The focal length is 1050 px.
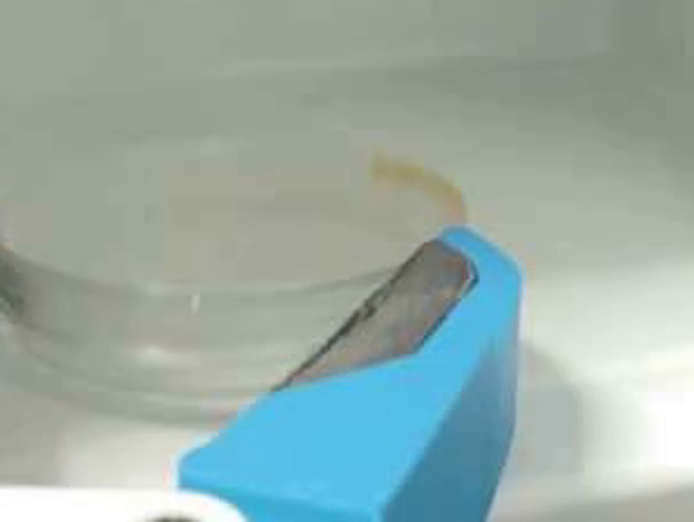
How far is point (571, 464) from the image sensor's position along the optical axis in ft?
0.569

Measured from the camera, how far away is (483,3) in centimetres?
38.5

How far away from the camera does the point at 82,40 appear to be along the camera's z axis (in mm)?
382

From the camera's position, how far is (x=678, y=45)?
1.125ft

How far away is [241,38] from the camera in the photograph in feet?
1.270

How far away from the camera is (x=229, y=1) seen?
38.1cm
